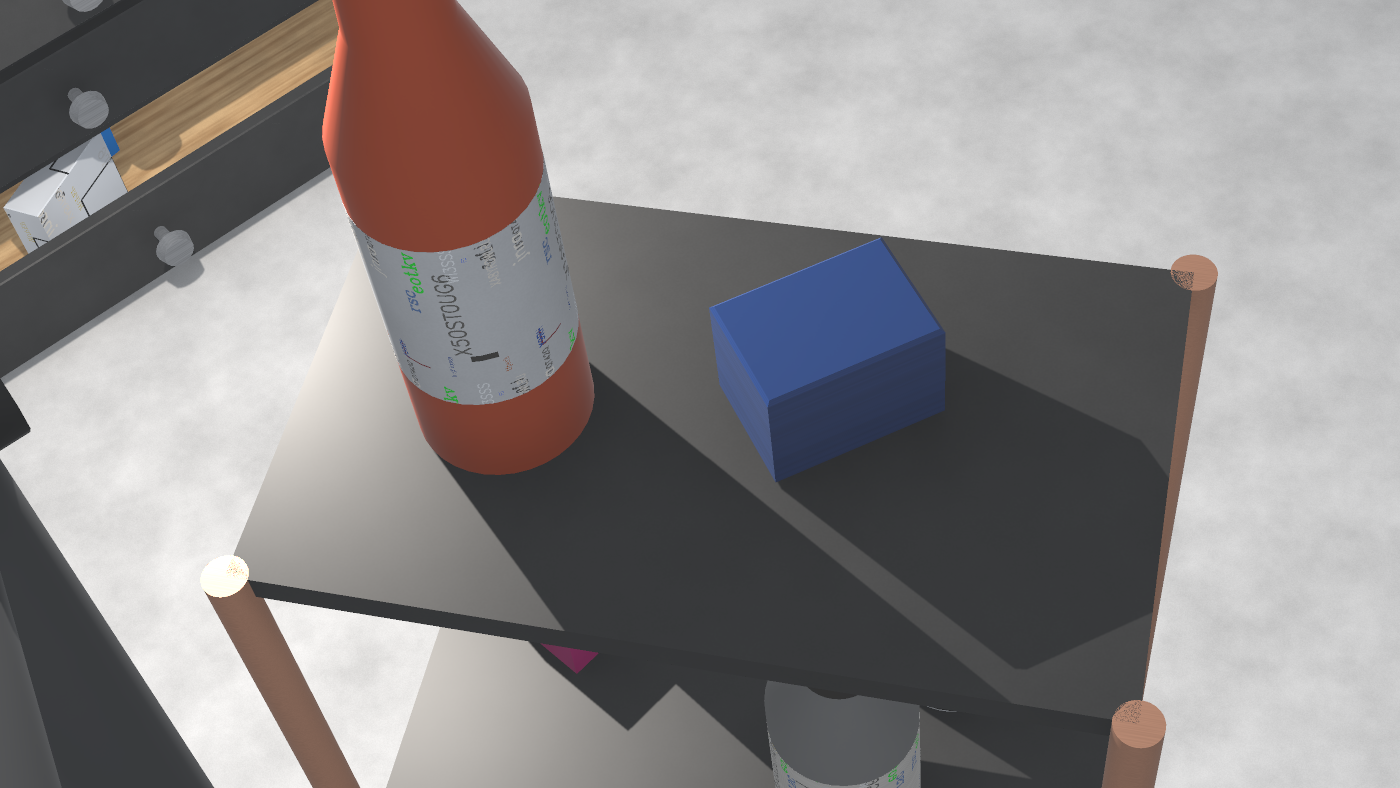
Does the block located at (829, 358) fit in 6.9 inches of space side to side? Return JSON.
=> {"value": true}
